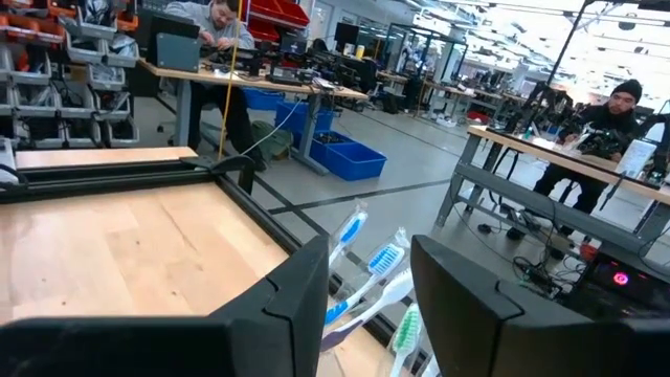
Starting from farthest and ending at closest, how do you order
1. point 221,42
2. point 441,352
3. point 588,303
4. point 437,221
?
point 437,221
point 221,42
point 588,303
point 441,352

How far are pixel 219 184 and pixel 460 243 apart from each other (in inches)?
88.31

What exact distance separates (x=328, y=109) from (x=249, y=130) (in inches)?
39.70

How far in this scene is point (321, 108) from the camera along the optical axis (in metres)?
3.385

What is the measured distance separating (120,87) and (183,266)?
1.808 m

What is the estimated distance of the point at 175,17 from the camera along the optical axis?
1899 mm

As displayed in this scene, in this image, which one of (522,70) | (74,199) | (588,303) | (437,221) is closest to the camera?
(74,199)

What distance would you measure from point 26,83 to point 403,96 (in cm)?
499.6

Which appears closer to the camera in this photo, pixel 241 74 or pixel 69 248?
pixel 69 248

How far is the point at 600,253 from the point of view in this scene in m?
1.869

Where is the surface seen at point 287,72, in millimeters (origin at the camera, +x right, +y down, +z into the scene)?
(-395, -938, 2708)

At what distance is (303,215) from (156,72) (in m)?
1.222

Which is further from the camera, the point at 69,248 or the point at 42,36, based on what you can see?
the point at 42,36

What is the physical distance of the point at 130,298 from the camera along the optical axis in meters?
0.365

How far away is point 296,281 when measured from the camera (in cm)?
7.2

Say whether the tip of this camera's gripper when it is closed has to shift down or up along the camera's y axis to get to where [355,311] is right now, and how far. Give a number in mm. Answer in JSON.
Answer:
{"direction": "down", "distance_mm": 78}

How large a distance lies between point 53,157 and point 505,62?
5.804 metres

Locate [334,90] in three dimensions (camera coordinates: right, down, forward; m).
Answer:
(-0.017, -0.801, 2.733)

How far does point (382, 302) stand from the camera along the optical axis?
25.3cm

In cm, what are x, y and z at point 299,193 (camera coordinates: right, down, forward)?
(-28.6, 2.6, 264.7)

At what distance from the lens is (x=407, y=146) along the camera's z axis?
15.124 ft

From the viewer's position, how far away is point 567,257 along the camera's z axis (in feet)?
8.015

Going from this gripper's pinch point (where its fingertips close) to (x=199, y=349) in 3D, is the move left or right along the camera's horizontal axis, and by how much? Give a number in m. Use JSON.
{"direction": "left", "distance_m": 0.025}

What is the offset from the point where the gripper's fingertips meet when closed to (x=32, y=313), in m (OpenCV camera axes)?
(-0.304, 0.101, 0.214)

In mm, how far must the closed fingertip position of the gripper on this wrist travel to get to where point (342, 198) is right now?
2624

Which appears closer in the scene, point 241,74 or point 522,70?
point 241,74

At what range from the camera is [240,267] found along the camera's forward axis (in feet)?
1.490
